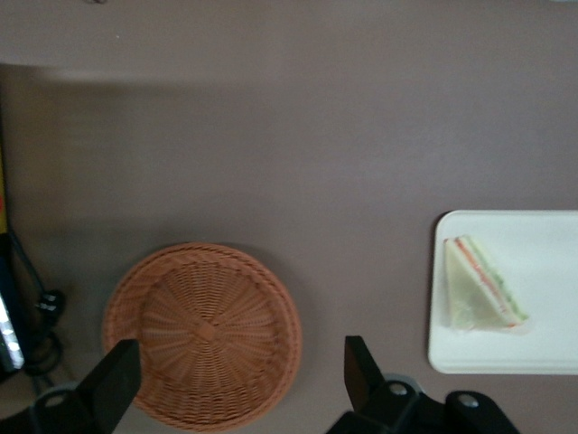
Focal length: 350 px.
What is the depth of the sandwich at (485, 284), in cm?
57.7
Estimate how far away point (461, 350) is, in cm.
56.9
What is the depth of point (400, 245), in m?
0.55
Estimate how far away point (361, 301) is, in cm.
56.5
